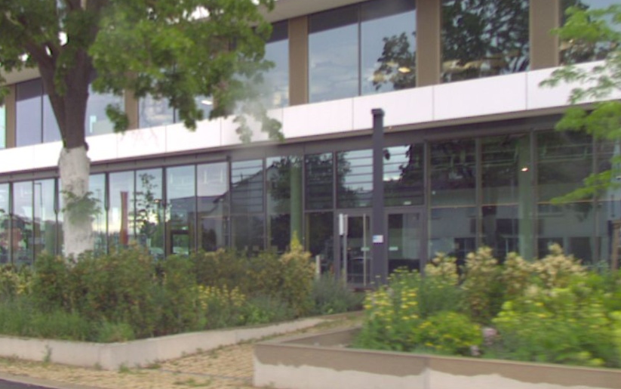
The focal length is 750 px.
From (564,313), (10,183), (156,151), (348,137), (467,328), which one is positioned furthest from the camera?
(10,183)

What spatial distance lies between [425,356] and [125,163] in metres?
24.0

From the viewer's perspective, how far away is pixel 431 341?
9785 millimetres

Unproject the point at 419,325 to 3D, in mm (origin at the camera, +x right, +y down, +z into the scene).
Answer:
(1407, 1682, 10198)

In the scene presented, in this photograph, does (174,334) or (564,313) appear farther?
(174,334)

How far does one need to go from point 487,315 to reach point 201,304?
453cm

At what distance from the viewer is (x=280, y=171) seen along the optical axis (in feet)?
229

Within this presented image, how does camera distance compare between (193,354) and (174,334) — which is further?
(174,334)

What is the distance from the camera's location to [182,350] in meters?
10.8

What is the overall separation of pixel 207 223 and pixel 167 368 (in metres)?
63.7

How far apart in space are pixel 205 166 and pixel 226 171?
1.16 metres

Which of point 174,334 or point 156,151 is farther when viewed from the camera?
point 156,151

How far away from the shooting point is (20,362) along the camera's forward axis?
33.1 feet

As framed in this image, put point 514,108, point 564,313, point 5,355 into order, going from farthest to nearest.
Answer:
point 514,108, point 5,355, point 564,313

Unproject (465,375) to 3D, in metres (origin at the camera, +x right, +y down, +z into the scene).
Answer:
(1.42, 1.65, 7.29)

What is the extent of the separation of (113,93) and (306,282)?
5853 millimetres

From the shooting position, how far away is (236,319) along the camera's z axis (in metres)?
13.7

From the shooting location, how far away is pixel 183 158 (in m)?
29.9

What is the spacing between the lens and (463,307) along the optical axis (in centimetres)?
1132

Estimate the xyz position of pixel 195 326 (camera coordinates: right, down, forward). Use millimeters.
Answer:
(-1770, 1961, 11325)

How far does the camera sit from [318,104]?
26.0 meters

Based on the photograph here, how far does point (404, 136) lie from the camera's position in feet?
83.9

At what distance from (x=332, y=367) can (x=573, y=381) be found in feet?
7.57
